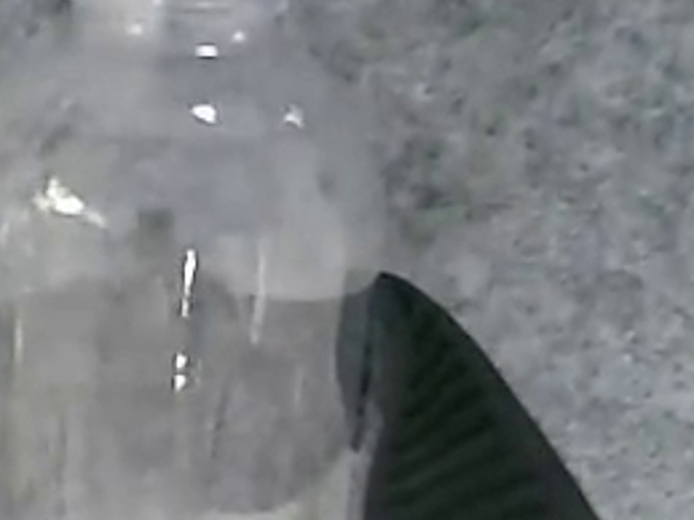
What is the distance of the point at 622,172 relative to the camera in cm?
14.1

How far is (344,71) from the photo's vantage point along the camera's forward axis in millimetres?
130

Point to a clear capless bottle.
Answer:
(140, 285)

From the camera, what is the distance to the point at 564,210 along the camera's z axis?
0.466 feet

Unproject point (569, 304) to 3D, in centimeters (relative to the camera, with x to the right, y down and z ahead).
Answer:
(2.6, 0.5, 14.7)

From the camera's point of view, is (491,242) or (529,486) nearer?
(529,486)

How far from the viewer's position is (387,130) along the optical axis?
13.3 centimetres

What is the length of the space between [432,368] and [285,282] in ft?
0.062

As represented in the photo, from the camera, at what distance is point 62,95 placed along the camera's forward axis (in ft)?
0.377

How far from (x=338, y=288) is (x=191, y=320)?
0.053 ft

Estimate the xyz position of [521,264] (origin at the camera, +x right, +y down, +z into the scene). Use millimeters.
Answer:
(20, 0, 144)

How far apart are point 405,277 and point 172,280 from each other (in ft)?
0.104

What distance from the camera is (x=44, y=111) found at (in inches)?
4.56

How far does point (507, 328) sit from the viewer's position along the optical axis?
0.483 feet

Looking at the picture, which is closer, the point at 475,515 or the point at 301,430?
the point at 475,515

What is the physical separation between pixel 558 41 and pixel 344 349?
0.133 feet

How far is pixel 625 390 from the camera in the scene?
0.505 ft
